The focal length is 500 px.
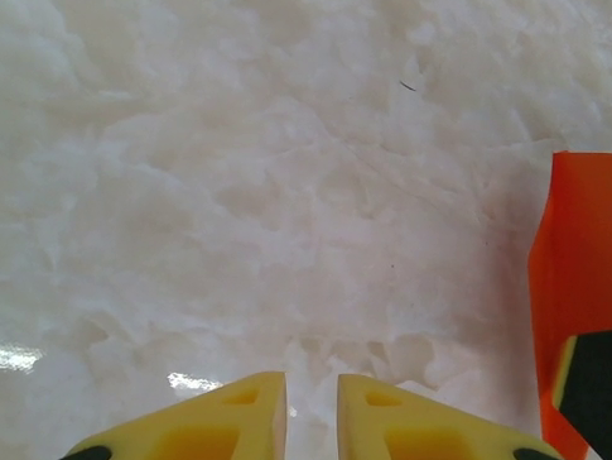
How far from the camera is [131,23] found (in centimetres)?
24.1

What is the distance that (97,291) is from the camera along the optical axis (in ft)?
0.68

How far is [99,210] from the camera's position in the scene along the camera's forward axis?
0.21 m

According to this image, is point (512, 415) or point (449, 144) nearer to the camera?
point (512, 415)

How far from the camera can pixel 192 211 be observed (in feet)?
0.76

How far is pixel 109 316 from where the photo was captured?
0.21 m

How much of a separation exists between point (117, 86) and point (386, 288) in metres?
0.17

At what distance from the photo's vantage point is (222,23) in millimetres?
261

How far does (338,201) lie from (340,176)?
0.57 inches

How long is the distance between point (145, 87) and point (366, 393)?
0.20m

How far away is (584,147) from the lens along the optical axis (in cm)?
35.5

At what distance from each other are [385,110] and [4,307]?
8.46 inches

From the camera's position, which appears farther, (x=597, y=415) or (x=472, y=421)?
(x=597, y=415)

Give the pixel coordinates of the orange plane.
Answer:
[602, 262]

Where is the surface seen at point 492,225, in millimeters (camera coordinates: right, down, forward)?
(114, -3, 302)

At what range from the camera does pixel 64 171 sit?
0.700 feet

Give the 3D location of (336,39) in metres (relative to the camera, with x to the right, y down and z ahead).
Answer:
(0.018, -0.111, 0.287)

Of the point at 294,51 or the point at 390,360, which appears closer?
the point at 390,360
